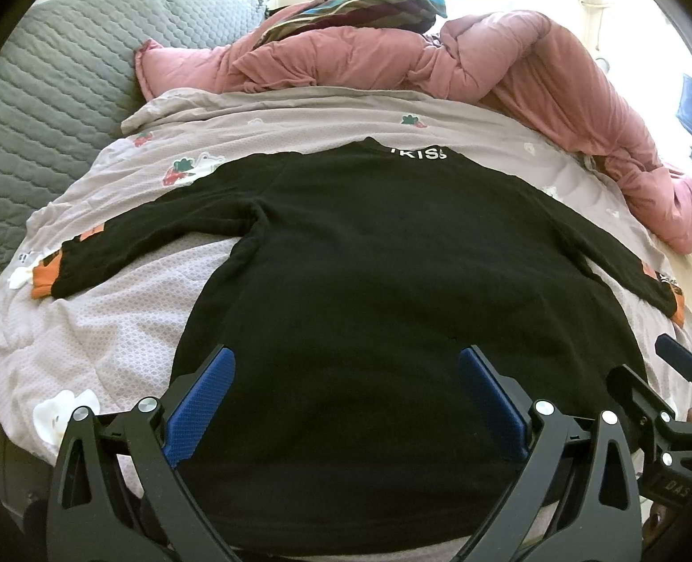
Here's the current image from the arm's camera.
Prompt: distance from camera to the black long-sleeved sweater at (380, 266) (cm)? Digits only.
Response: 21.2

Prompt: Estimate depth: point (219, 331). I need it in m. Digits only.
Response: 0.157

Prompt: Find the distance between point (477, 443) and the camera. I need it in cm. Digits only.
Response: 12.8

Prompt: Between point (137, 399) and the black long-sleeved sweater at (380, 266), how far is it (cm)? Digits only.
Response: 20.2

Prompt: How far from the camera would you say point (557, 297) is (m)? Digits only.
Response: 0.195

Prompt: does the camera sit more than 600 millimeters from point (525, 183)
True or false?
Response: false

